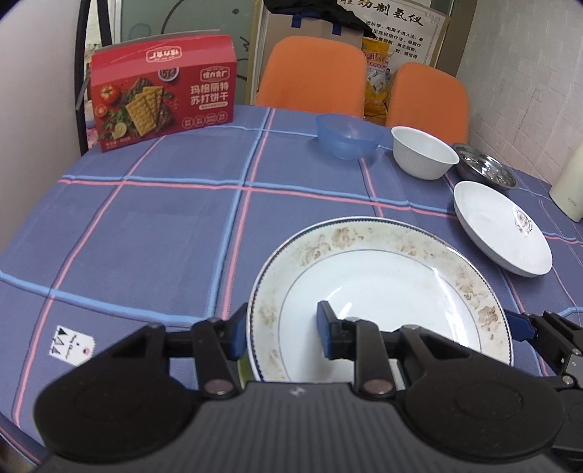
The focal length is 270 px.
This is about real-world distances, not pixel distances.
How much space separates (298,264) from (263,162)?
20.1 cm

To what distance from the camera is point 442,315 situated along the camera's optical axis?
171 mm

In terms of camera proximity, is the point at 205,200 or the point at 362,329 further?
the point at 205,200

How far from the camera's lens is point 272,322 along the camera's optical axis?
0.138m

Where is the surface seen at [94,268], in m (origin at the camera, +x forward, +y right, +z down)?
(0.182, -0.177, 0.023)

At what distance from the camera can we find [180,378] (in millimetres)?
141

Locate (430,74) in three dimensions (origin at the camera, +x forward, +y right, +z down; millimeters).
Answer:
(789, 486, -627)

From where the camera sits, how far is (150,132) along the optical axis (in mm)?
337

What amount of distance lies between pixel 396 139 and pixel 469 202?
13.6 cm

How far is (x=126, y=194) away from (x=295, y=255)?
0.217 meters

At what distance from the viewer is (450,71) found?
1082mm

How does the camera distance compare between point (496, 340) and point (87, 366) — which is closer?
point (87, 366)

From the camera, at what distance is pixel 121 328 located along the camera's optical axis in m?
0.155

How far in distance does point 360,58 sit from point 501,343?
2.996 feet

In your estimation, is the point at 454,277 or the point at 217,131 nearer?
the point at 454,277

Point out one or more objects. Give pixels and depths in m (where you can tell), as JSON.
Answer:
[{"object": "red cracker box", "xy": [160, 91], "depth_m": 0.305}, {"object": "large floral-rimmed plate", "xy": [379, 287], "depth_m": 0.183}, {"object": "cream container", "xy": [568, 182]}, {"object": "blue checked tablecloth", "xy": [164, 226], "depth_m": 0.229}]

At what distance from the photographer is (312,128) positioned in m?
0.433

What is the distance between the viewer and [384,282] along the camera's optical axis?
186 millimetres
